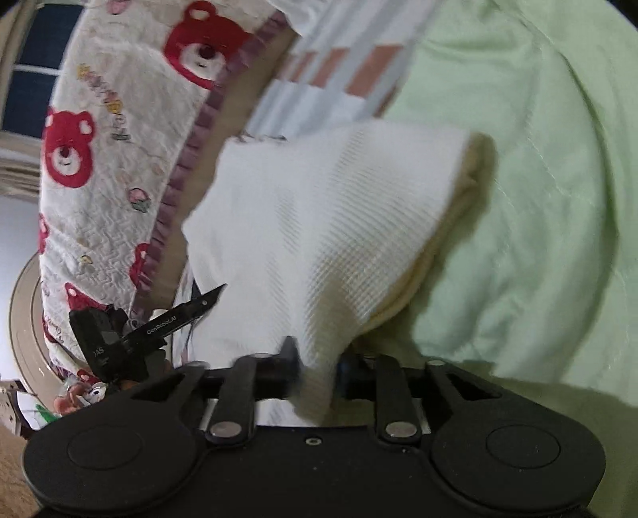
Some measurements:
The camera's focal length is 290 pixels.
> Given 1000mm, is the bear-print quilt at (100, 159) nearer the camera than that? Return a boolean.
true
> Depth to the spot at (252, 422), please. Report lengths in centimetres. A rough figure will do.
The camera is 6cm from the spot at (252, 422).
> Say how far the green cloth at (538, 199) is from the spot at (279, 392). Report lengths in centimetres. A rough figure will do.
They're about 12cm apart.
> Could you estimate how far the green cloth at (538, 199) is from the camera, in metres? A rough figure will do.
Estimated at 0.09m.
